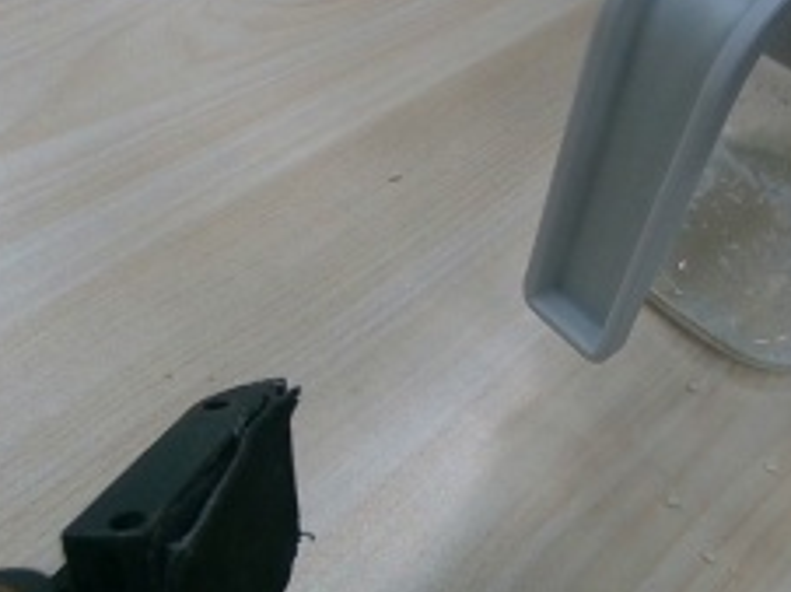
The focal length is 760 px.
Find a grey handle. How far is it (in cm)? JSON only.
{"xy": [698, 5], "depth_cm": 10.1}
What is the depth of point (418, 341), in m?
0.168
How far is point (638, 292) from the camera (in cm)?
12.9
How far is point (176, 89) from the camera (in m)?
0.207
